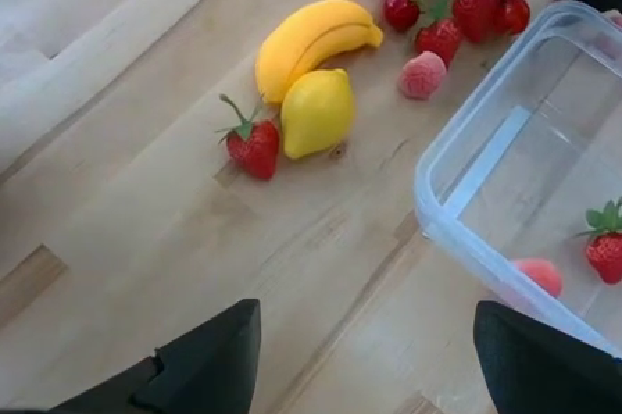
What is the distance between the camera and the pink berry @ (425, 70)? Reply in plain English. The pink berry @ (425, 70) has a depth from the camera of 29.3 cm.
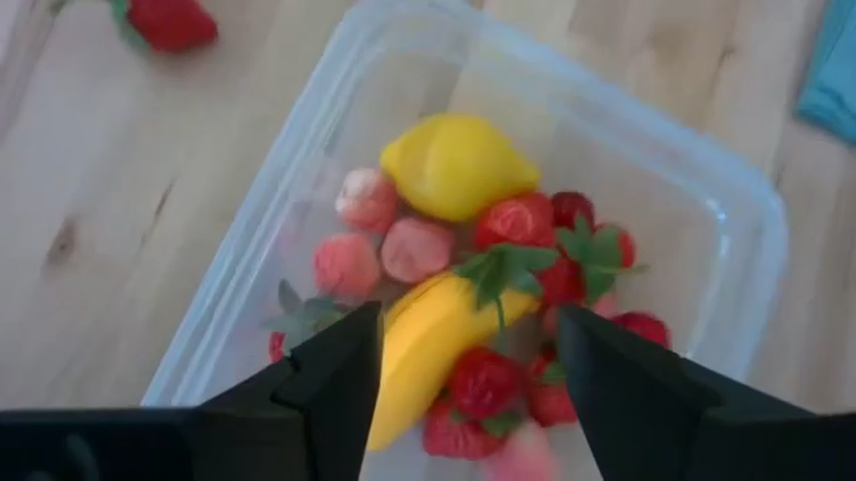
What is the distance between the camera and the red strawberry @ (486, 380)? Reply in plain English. The red strawberry @ (486, 380) has a depth from the camera of 15.9 cm.
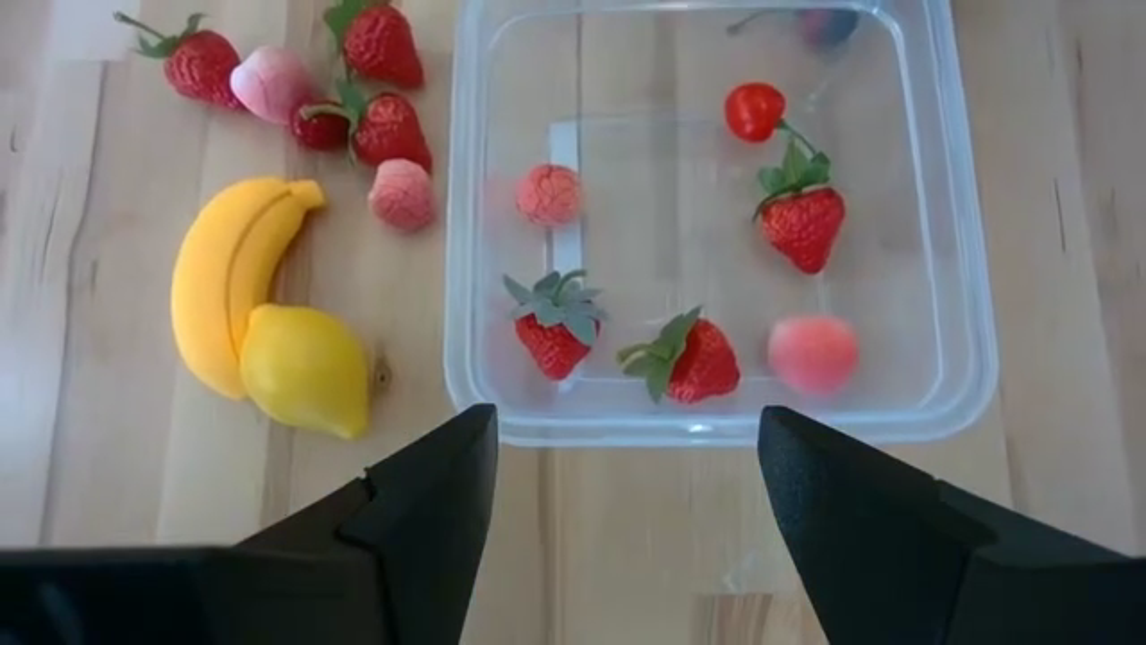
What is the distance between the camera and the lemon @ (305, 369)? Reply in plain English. The lemon @ (305, 369) has a depth from the camera of 21.6 cm.
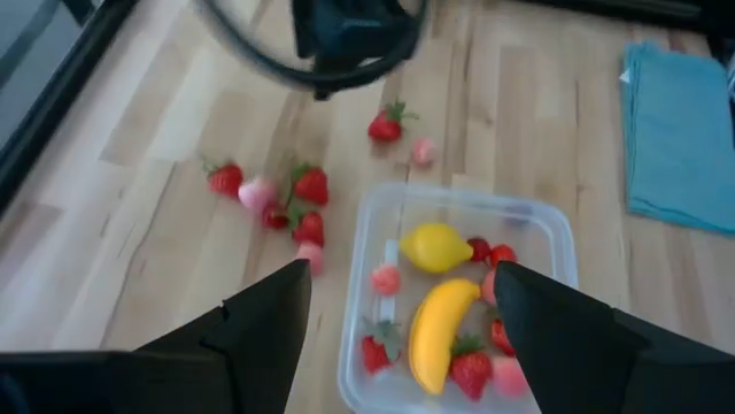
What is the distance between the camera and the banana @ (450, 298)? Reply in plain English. The banana @ (450, 298) has a depth from the camera of 30.3 cm.
